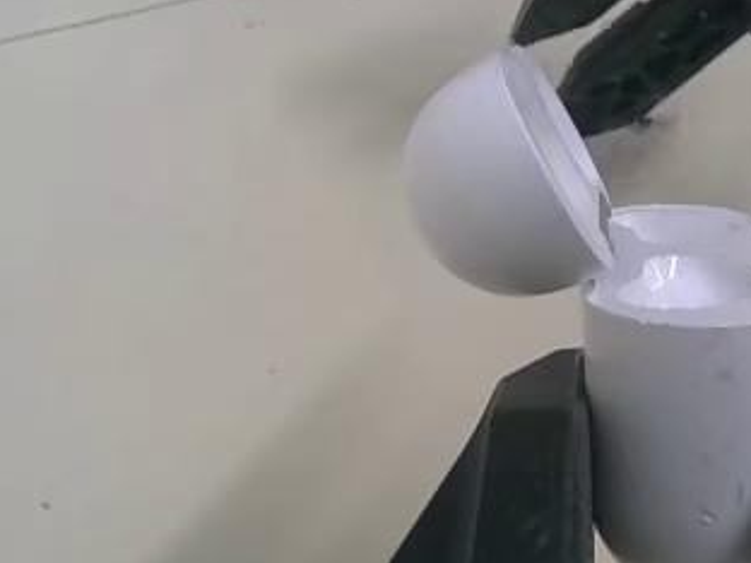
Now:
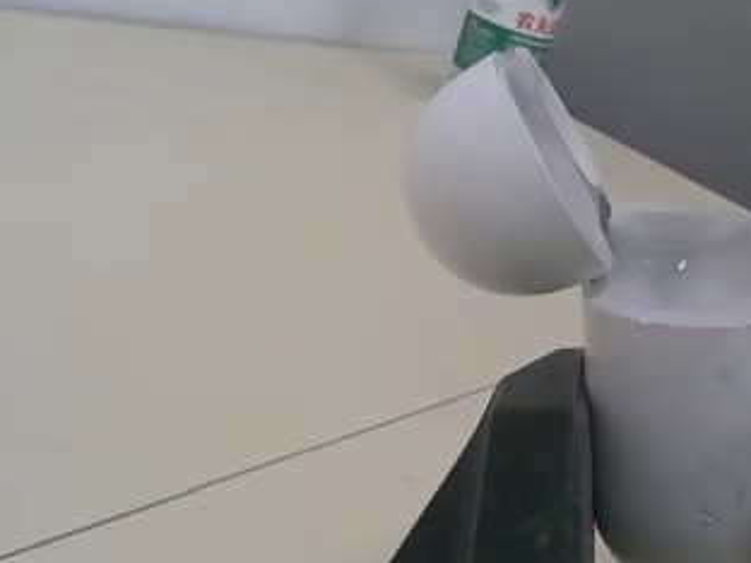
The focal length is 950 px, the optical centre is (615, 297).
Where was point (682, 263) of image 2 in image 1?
moved
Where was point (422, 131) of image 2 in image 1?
moved
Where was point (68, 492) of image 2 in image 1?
out of view
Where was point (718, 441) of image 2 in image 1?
moved
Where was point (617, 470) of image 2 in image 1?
on the gripper
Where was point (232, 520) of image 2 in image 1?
out of view
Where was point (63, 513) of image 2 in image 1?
out of view
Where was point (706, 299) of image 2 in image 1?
moved
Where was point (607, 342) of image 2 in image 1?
moved
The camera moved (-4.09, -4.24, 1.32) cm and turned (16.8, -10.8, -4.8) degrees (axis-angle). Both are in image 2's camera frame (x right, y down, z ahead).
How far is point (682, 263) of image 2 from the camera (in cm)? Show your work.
In image 1: it moved, so can't triangulate
Depth by eye ~ 8.4 cm
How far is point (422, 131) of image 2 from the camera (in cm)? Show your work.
In image 1: it moved, so can't triangulate
Depth by eye ~ 7.9 cm
